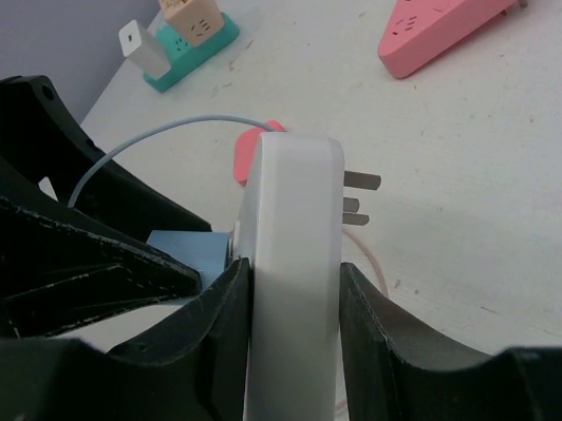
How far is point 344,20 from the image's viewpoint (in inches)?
18.54

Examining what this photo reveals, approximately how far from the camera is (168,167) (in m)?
0.521

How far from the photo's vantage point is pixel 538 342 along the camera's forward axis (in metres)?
0.232

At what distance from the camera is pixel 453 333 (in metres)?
0.259

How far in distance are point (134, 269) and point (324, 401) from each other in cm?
10.0

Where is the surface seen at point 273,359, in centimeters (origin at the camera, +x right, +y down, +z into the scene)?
(-0.3, 4.9, 13.6)

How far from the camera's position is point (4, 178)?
16.3 centimetres

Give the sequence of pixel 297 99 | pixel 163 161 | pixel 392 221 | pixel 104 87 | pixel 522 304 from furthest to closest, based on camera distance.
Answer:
pixel 104 87 > pixel 163 161 > pixel 297 99 > pixel 392 221 > pixel 522 304

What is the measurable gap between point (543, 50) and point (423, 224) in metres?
0.172

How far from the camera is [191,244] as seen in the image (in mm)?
212

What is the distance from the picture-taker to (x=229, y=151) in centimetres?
47.0

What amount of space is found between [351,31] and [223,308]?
0.430 meters

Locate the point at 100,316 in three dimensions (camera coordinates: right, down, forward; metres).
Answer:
(-0.082, 0.048, 0.191)

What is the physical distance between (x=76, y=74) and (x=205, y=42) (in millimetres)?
302

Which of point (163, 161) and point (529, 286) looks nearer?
point (529, 286)

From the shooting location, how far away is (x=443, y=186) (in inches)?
12.26

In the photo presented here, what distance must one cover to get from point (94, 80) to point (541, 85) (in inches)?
27.95

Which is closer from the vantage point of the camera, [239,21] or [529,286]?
[529,286]

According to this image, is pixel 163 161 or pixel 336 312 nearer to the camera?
pixel 336 312

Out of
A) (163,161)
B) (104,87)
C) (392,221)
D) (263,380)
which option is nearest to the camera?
(263,380)

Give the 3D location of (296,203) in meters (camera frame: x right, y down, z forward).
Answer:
(0.005, -0.002, 0.141)

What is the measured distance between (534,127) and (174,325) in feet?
0.999

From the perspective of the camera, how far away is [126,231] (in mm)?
231
